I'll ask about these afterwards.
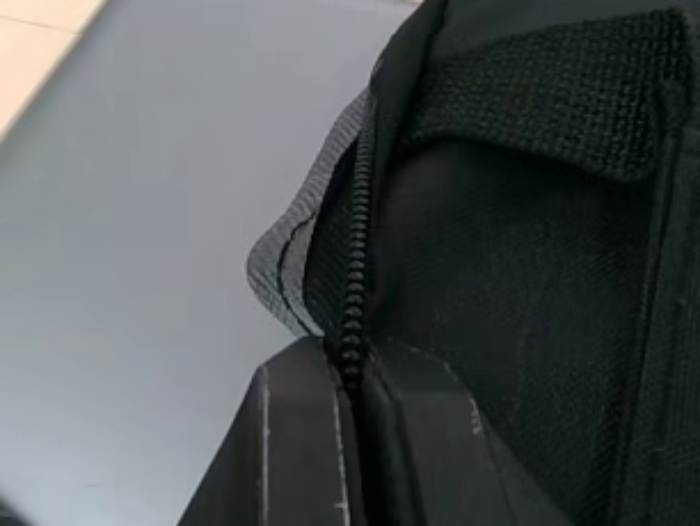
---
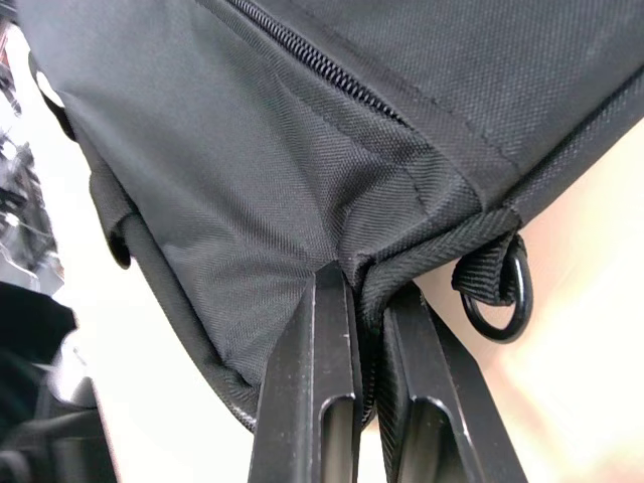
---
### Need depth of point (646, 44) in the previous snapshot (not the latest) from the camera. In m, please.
0.115

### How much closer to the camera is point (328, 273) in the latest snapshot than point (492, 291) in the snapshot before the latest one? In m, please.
0.030

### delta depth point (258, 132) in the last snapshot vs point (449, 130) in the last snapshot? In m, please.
0.049

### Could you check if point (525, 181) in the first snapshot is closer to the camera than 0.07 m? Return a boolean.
false

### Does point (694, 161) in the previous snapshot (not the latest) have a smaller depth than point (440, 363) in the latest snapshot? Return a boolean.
false

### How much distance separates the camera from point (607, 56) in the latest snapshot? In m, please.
0.073

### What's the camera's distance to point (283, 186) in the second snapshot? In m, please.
0.113

